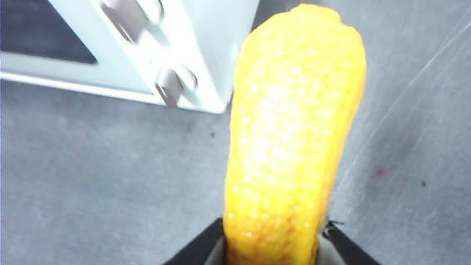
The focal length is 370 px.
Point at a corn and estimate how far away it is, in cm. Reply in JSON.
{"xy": [300, 76], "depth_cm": 11.9}
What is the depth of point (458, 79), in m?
0.364
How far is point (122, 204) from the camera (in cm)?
33.9
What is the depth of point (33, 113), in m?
0.384
